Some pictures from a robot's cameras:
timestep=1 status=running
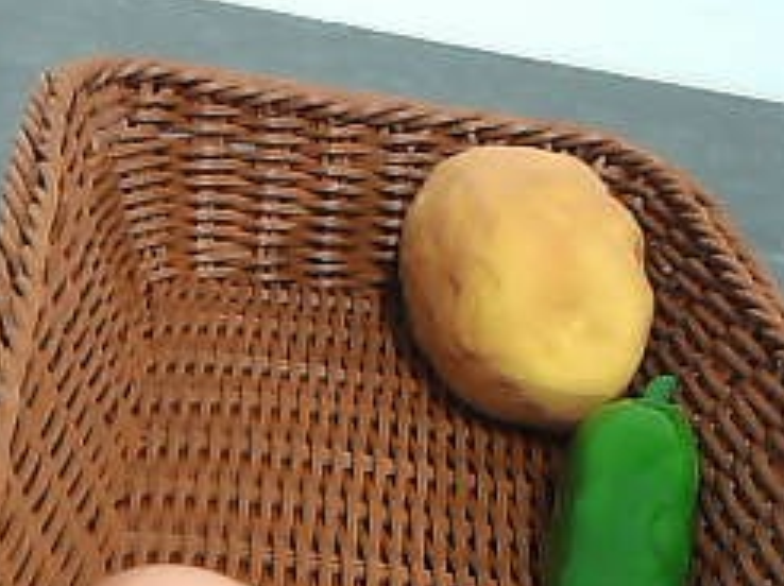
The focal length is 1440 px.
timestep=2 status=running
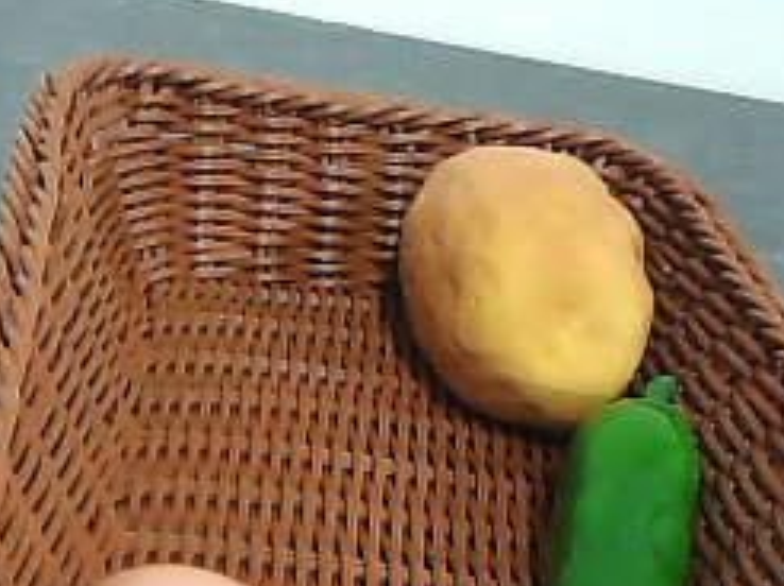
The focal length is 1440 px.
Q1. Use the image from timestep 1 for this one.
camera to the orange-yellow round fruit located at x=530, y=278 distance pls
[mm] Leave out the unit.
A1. 367

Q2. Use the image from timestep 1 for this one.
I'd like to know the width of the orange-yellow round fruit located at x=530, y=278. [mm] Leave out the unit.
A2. 66

